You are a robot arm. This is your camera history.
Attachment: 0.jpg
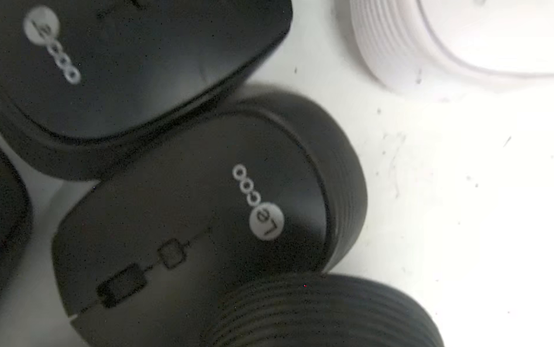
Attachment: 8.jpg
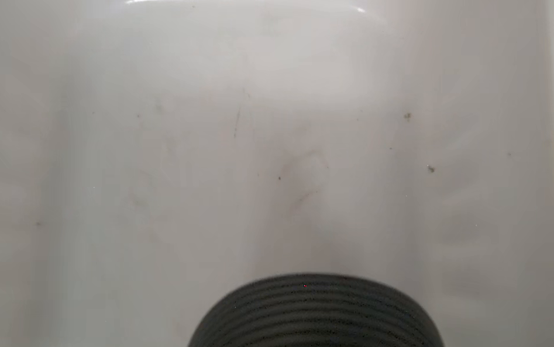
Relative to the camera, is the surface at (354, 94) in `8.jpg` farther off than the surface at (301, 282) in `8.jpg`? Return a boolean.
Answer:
True
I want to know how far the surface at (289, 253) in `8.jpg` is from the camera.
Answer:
It's about 13.6 centimetres away.
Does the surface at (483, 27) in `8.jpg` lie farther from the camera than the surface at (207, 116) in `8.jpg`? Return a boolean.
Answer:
False
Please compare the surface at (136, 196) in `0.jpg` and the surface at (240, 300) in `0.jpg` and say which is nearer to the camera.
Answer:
The surface at (240, 300) in `0.jpg`.
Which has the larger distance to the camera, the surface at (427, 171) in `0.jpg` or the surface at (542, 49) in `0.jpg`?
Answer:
The surface at (427, 171) in `0.jpg` is the farther one.
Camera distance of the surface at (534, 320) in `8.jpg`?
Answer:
It's 8.0 centimetres away.
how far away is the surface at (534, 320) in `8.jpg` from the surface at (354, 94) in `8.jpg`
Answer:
9.0 centimetres or so.
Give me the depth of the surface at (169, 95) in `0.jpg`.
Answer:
Maybe 11.2 centimetres.
